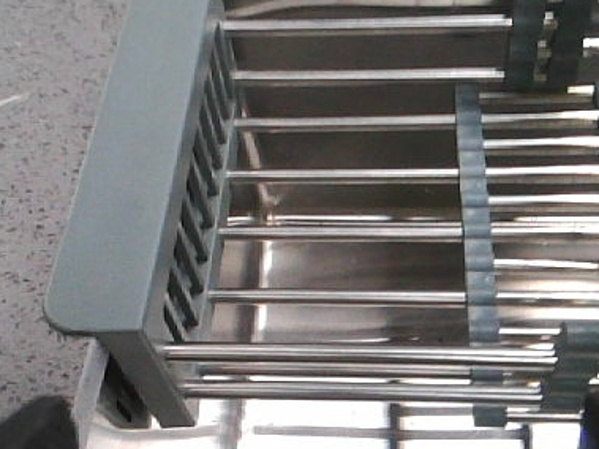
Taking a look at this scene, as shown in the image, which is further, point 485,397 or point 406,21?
point 406,21

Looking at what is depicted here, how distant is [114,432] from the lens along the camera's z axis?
281 mm

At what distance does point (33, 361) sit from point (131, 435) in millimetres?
58

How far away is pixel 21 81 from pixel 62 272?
4.15 inches

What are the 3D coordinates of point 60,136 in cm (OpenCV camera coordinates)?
(-9.5, -3.5, 31.6)

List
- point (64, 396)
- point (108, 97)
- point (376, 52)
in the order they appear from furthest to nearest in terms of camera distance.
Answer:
point (376, 52)
point (108, 97)
point (64, 396)

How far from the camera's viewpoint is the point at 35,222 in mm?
293

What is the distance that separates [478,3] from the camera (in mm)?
381

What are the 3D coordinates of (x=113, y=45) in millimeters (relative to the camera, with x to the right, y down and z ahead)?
(-80, -77, 345)

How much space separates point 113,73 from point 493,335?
0.19 metres

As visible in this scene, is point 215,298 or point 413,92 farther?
point 413,92

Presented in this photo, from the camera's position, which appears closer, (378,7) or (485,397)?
(485,397)

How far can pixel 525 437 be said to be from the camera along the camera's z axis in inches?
17.10

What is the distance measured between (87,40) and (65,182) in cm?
8.0

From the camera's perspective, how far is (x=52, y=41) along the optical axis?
1.150ft

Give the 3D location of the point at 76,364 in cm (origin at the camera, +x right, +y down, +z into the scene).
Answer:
(-7.3, 4.6, 25.8)

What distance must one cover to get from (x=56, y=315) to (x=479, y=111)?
0.729ft

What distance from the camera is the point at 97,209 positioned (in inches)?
11.41

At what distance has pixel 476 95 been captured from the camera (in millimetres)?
388

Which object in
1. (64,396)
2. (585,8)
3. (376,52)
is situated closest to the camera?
(64,396)

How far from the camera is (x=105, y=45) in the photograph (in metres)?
0.34

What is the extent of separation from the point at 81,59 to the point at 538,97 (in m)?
0.22

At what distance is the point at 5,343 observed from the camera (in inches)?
10.42
